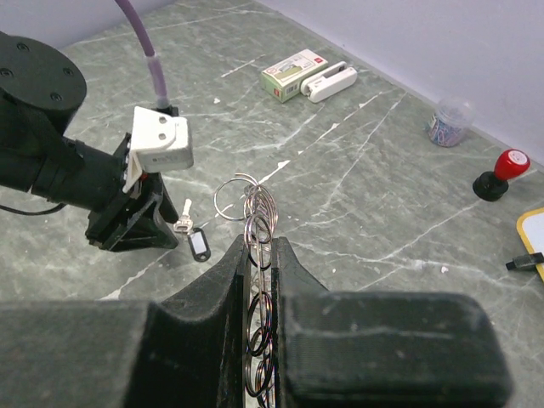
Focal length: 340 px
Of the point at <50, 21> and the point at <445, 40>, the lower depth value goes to the point at <445, 40>.
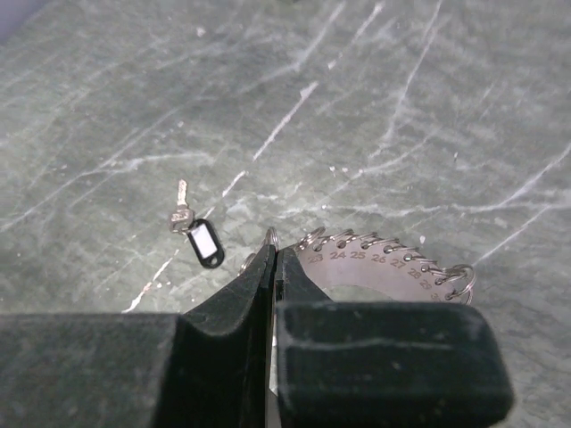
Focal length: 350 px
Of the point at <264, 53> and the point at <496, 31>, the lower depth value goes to the point at <496, 31>.
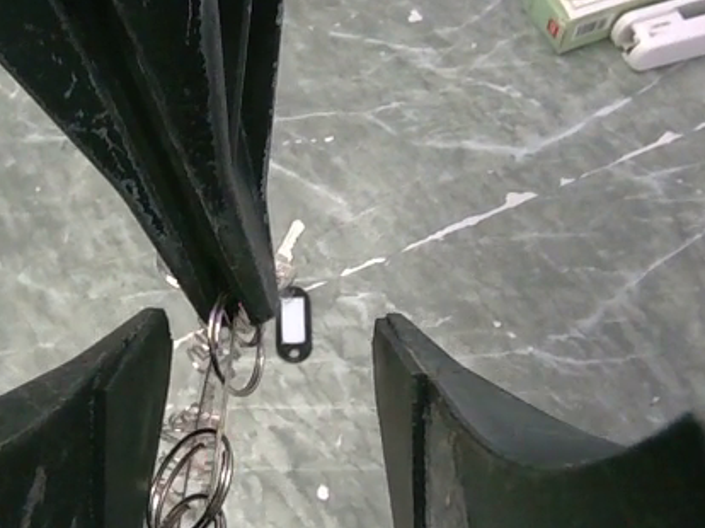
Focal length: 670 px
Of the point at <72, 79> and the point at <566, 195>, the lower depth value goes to the point at <72, 79>.
